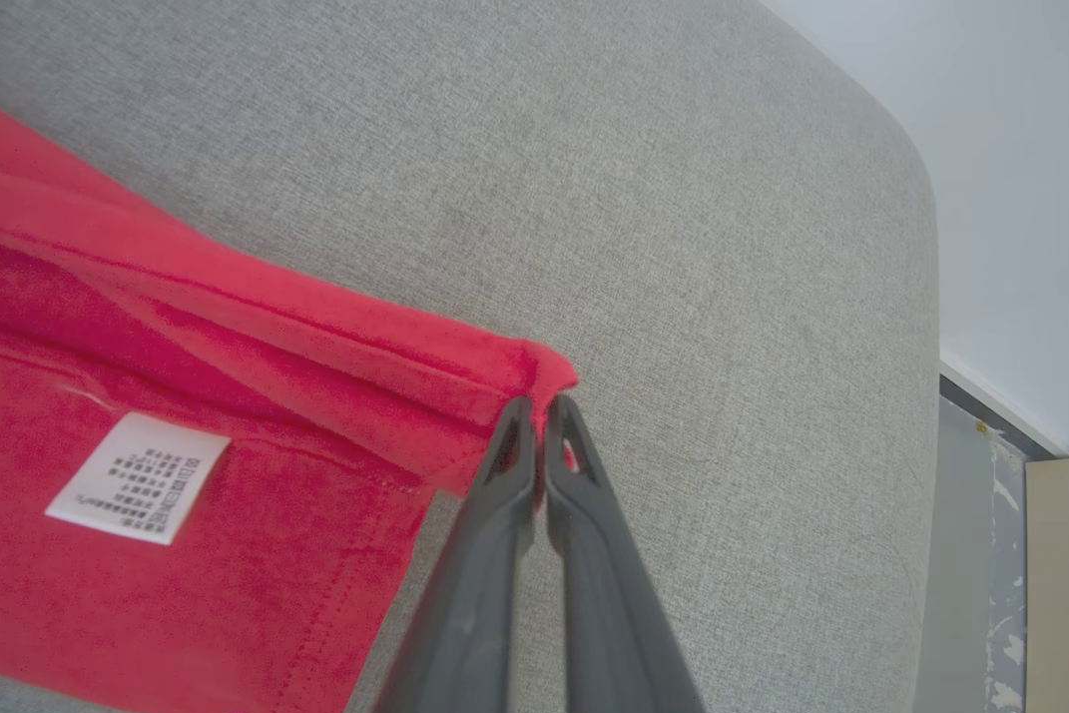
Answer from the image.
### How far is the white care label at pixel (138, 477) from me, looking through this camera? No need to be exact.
11 centimetres.

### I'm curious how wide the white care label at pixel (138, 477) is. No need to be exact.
3 centimetres.

